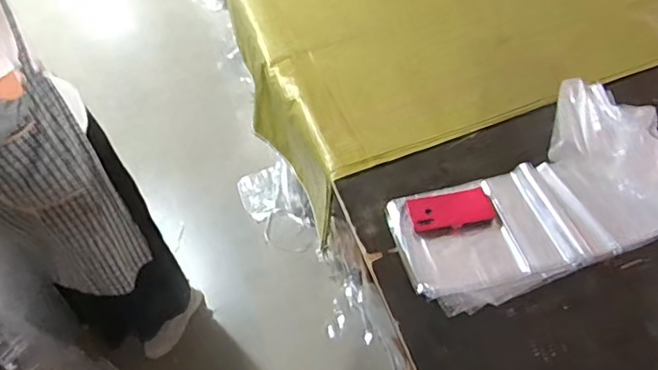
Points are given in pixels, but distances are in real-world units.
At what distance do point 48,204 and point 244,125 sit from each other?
1135 millimetres

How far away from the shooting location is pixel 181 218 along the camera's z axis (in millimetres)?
2250

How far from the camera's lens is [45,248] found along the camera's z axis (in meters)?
1.30

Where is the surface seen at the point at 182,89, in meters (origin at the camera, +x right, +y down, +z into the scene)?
(-0.714, -0.468, 2.608)

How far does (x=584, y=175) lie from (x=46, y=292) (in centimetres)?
135.3

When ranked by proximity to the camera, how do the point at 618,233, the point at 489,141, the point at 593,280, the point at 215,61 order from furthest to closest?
the point at 215,61 → the point at 489,141 → the point at 618,233 → the point at 593,280

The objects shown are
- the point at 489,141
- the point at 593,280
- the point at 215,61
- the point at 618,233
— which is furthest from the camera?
the point at 215,61

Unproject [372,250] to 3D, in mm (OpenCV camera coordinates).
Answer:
(84, 127, 1039)

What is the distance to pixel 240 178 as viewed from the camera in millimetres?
2243

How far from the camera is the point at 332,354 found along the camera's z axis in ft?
5.31

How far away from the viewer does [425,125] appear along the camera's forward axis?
4.055 feet

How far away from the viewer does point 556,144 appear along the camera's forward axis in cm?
114.6

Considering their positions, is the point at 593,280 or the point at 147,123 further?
the point at 147,123

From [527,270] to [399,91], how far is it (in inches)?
22.80

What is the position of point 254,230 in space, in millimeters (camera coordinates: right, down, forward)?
(-289, 178, 2085)

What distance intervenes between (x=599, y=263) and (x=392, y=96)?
61.9 cm

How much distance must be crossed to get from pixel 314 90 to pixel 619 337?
34.08 inches

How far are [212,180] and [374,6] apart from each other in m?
1.02

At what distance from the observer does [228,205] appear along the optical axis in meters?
2.21

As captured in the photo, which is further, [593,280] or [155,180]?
[155,180]

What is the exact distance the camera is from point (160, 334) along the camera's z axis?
5.611 feet

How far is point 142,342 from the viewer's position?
1.69 meters

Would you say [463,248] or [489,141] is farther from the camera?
[489,141]
